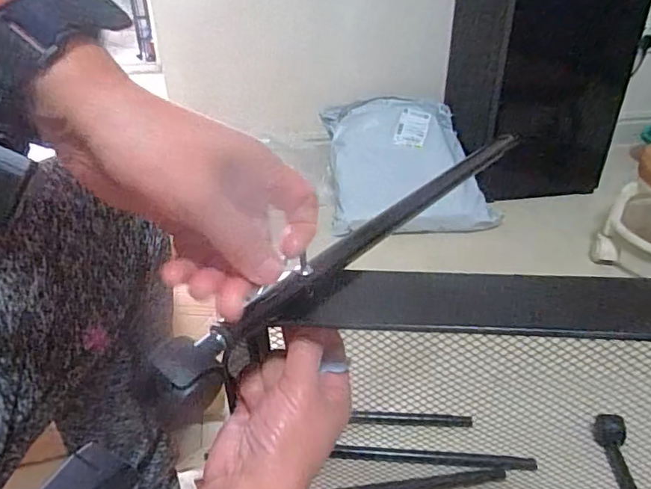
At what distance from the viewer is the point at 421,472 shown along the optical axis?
66.0cm

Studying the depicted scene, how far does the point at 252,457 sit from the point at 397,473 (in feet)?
1.501

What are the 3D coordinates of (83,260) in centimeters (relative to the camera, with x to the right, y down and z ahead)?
(-16.7, 1.1, 35.9)

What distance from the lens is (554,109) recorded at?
1670 mm

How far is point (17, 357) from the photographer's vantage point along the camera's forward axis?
1.117 feet

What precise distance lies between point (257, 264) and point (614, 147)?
5.703 feet

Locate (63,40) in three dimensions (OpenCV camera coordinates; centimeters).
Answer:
(-10.4, -8.1, 20.9)

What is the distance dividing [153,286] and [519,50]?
5.014ft

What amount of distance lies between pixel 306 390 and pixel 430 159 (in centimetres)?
112.1

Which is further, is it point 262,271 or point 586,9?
point 586,9

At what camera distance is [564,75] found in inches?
62.80

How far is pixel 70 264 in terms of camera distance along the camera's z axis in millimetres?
354

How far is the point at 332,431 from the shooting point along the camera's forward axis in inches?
11.00

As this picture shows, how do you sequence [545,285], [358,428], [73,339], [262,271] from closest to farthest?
[262,271] → [545,285] → [73,339] → [358,428]

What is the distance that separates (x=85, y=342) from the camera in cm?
36.6

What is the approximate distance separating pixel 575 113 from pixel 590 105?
0.046 metres

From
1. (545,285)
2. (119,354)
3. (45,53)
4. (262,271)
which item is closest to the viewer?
(45,53)

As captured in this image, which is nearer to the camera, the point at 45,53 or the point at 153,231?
the point at 45,53

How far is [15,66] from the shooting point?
0.680 ft

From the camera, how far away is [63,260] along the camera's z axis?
0.352 metres

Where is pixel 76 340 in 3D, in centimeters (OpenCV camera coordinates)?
(-17.3, 6.7, 36.0)

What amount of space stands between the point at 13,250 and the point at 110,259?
0.198 feet

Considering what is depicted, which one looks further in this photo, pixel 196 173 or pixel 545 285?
pixel 545 285
